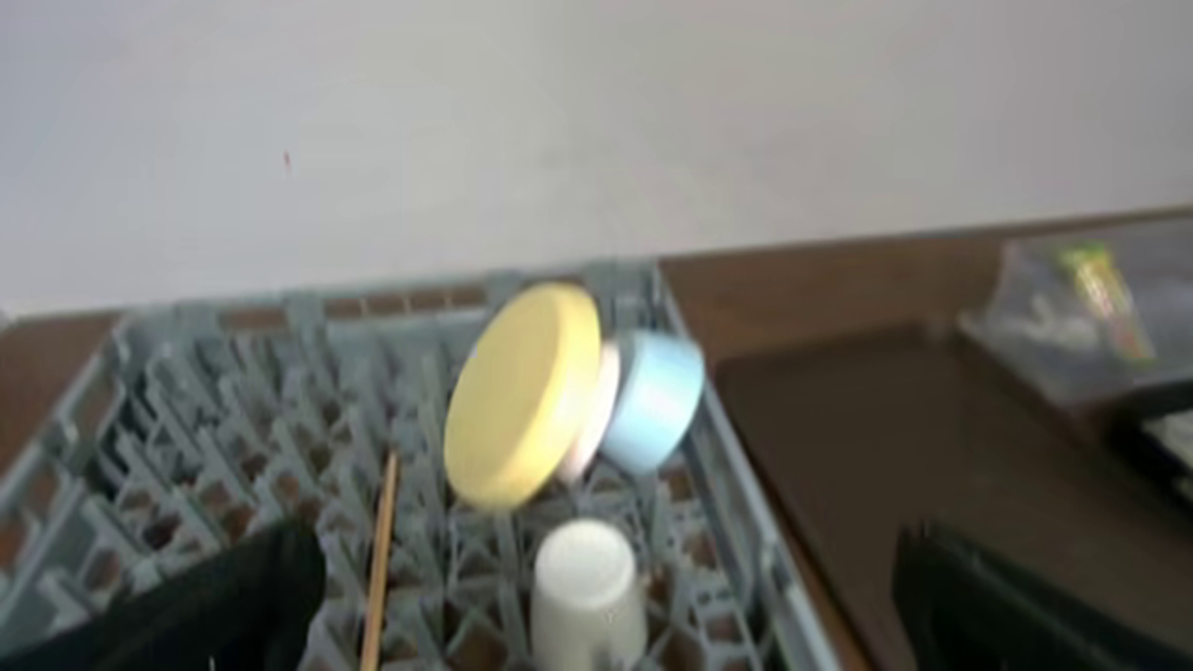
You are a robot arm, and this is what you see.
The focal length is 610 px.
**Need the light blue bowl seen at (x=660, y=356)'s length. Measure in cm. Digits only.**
10.6

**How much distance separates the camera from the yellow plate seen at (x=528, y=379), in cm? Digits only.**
41.9

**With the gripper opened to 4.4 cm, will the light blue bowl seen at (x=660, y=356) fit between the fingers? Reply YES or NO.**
NO

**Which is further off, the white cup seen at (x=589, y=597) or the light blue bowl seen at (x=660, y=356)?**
light blue bowl

